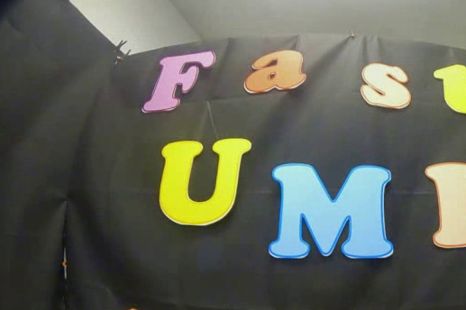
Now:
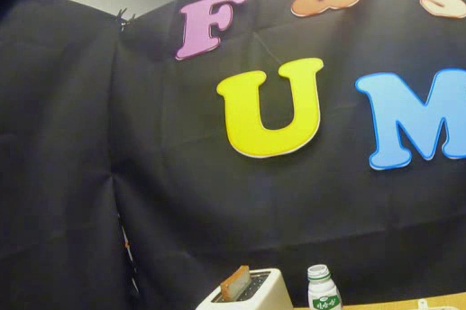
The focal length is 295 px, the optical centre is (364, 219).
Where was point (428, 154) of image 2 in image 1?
[326, 250]
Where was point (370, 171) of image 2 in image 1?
[269, 257]
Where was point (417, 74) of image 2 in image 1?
[334, 168]
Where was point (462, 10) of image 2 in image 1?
[403, 99]
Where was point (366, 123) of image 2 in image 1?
[274, 211]
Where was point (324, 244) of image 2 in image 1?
out of view
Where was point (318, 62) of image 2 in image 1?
[247, 144]
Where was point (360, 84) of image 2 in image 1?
[276, 172]
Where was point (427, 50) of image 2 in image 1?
[352, 142]
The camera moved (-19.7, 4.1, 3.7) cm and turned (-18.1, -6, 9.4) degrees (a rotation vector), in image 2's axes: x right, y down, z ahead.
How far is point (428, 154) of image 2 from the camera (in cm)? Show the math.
In image 1: (326, 250)
Lens distortion: too large to triangulate
Depth by eye ≈ 74.7 cm
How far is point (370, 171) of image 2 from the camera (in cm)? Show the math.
In image 1: (269, 257)
Lens distortion: too large to triangulate
Depth by eye ≈ 75.3 cm
